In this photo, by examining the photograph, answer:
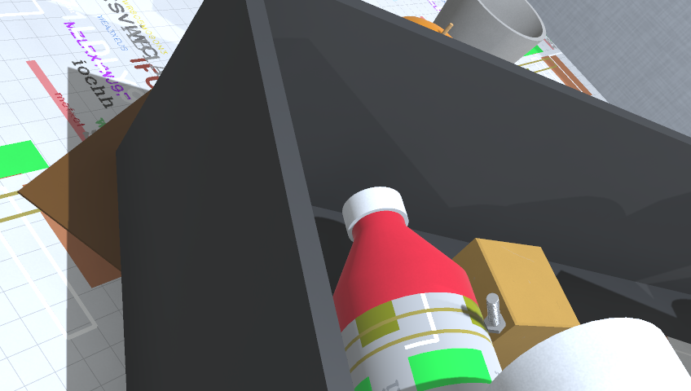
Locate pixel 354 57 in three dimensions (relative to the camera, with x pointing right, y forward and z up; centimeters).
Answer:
(0.4, 34.5, 5.9)

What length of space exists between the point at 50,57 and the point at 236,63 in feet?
0.505

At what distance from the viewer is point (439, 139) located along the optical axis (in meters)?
0.400

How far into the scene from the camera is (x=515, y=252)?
40.7 centimetres

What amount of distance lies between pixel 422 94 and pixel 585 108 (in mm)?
92

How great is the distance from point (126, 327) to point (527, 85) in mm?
213

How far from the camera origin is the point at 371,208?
37.4 centimetres

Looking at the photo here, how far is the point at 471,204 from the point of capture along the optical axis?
449 mm

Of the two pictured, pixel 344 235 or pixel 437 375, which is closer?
pixel 437 375

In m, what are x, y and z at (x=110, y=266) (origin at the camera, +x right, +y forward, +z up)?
(-0.097, 0.330, -0.029)

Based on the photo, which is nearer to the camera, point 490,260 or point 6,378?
point 6,378

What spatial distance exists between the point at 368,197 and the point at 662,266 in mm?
280

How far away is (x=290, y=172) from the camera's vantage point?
0.235 m

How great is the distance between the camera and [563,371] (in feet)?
0.787

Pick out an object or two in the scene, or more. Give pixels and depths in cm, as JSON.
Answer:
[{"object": "bolt", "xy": [494, 315], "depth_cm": 32.4}]

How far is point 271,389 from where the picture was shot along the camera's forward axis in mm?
212

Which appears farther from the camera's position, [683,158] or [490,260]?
[683,158]

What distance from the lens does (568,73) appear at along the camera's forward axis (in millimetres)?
762
